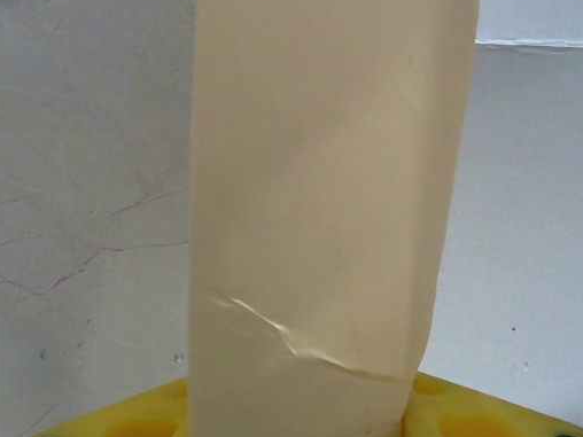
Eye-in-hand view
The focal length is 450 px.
Left/right direction to push the white strip at x=533, y=7 to the pale cardboard at x=334, y=51: left.
toward the pale cardboard at x=334, y=51, the camera-relative depth direction for the white strip at x=533, y=7: closer
